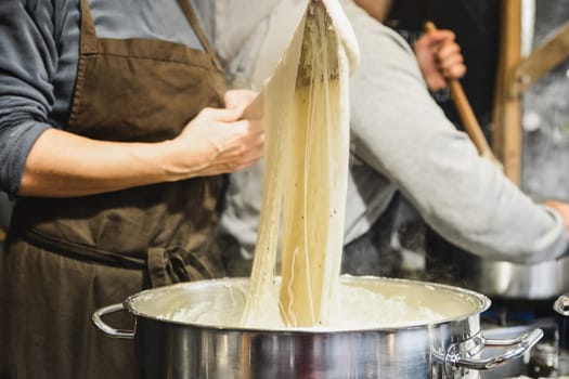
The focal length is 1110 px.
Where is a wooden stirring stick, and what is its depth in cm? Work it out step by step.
Location: (467, 114)
Edge pixels: (425, 23), (501, 167)
Span in the image = √((501 - 425)² + (167 - 23)²) = 163 px
Real span ≈ 28.1 cm
Distance from the camera = focal length × real span / span in the image = 1110 × 28.1 / 163 = 191.4 cm
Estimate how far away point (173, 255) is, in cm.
161.1
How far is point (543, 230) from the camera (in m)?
1.872
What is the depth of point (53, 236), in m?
1.567
